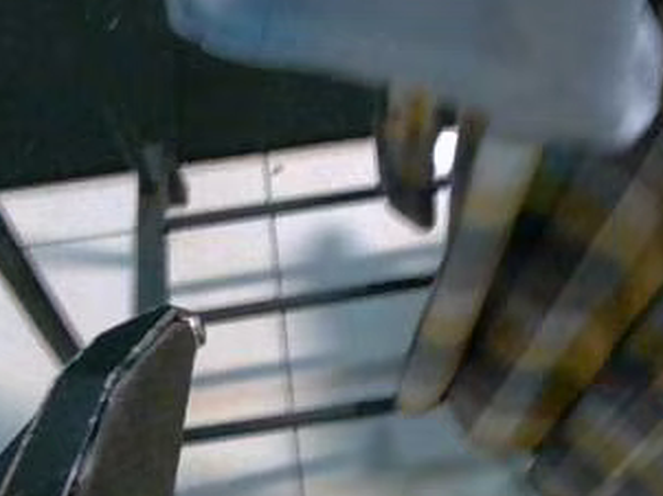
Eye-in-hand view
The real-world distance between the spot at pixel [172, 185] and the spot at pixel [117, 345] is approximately 984 millimetres.
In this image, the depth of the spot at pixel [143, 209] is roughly 1015 millimetres.
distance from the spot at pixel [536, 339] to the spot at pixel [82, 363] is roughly 471 millimetres
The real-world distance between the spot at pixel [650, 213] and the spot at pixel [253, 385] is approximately 538 millimetres.
